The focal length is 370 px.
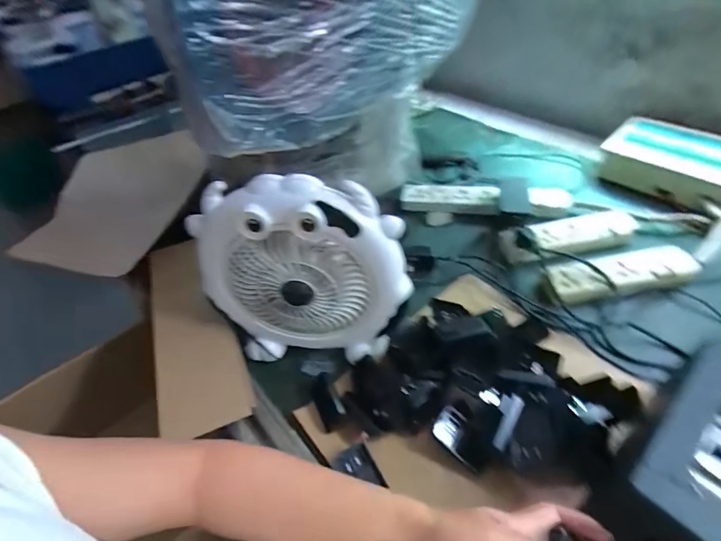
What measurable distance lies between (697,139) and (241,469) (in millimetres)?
899

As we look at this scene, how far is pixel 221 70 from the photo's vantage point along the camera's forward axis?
38.0cm

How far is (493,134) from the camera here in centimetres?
89.4

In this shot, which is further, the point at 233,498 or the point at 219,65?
the point at 219,65

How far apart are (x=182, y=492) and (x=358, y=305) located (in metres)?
0.26

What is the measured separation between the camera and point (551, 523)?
312mm

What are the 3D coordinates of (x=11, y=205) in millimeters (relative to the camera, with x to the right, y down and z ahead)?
(-1644, -305, 1764)

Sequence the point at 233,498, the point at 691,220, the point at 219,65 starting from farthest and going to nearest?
the point at 691,220
the point at 219,65
the point at 233,498

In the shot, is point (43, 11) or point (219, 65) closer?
point (219, 65)

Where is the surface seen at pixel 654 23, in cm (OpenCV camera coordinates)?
(55.9, -47.0, 71.2)

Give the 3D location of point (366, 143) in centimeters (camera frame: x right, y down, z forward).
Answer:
(0.9, -20.2, 59.9)

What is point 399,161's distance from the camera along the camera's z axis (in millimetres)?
678

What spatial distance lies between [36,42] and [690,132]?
240.6 cm

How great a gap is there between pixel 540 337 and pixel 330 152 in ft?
1.34

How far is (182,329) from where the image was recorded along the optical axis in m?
0.55

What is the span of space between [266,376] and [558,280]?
1.496ft

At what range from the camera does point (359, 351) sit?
1.706ft

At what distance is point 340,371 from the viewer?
54.8 cm

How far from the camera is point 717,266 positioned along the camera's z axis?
0.57 meters

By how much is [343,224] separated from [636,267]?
0.49 metres

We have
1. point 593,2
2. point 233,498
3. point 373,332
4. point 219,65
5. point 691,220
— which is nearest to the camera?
point 233,498

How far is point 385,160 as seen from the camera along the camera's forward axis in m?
0.67

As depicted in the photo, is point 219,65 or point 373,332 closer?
point 219,65
